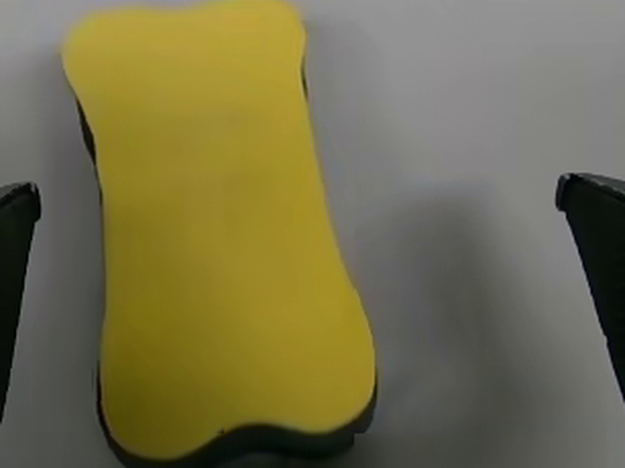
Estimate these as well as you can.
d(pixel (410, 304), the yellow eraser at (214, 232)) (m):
0.031
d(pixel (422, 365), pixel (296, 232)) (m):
0.027
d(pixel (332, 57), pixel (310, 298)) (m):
0.051
